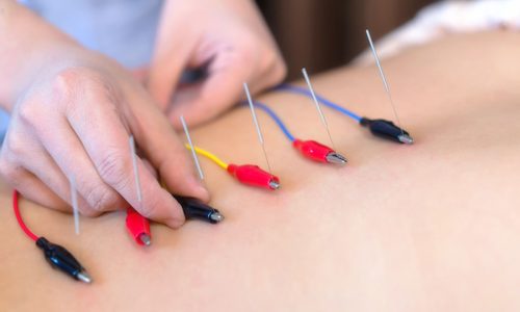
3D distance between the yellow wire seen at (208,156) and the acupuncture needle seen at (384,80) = 10 cm
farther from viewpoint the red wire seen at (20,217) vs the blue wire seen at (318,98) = the blue wire
